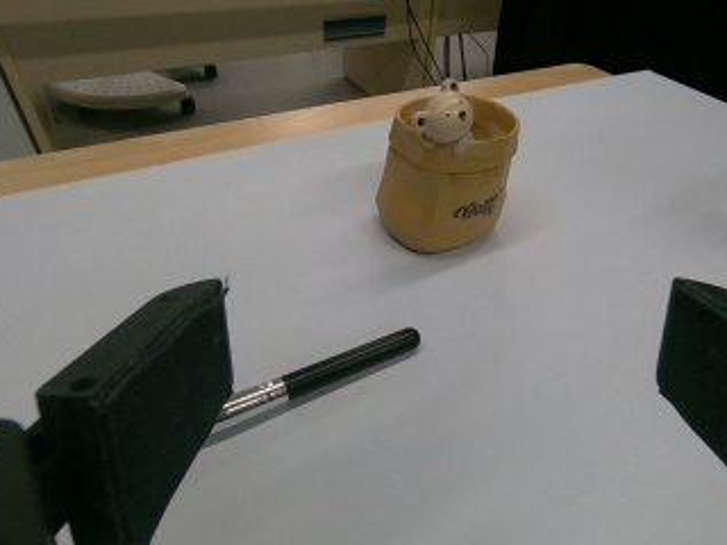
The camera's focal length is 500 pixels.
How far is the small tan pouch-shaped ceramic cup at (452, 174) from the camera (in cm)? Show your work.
True span ≈ 7.6 cm
Edges: (386, 161), (506, 186)
Span in pixels = √((506 − 386)² + (186 − 161)²) = 123 px
Distance from the camera = focal length × true span / span in pixels = 500 × 7.6 / 123 = 30.9 cm
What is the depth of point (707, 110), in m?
0.549
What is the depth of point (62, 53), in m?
1.166
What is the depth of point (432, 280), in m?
0.300
